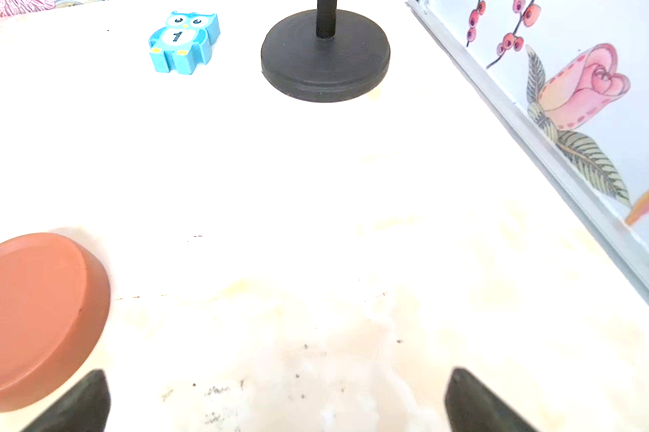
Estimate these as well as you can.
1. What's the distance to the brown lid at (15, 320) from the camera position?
17.2 cm
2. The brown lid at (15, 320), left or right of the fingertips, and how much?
13.3 cm left
